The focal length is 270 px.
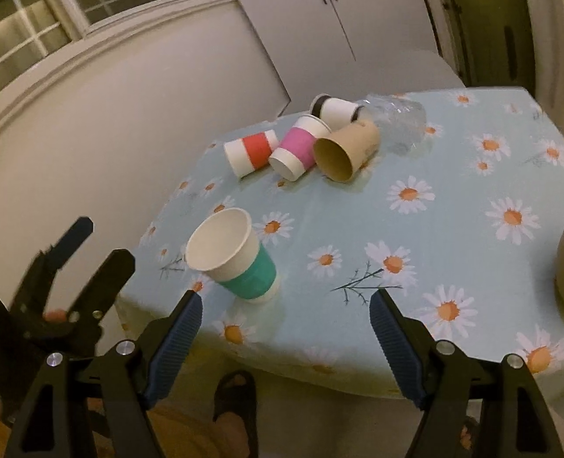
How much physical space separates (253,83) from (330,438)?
5.252 ft

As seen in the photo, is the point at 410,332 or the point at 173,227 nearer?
the point at 410,332

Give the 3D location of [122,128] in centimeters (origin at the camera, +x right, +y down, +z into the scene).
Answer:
(-53.3, -33.4, 73.8)

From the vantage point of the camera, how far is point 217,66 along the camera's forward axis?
111.2cm

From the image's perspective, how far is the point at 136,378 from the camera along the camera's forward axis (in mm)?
61

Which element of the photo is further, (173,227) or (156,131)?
(156,131)

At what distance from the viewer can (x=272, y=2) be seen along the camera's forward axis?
1.132m

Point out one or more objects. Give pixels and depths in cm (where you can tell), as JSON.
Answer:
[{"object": "daisy tablecloth", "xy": [439, 215], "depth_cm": 26.0}, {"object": "clear glass", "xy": [396, 121]}]

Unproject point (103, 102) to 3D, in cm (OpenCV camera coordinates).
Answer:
(-58.0, -40.9, 66.3)

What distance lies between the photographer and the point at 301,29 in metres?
1.239

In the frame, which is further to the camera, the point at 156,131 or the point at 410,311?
the point at 156,131

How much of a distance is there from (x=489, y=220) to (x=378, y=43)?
142.5cm

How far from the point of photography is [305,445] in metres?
0.473

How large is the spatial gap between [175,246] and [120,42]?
0.841m

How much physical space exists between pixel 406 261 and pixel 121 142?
2.883ft

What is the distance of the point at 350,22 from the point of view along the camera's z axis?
112.0 cm

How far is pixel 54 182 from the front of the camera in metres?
0.548

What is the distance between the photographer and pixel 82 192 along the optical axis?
63.3 cm
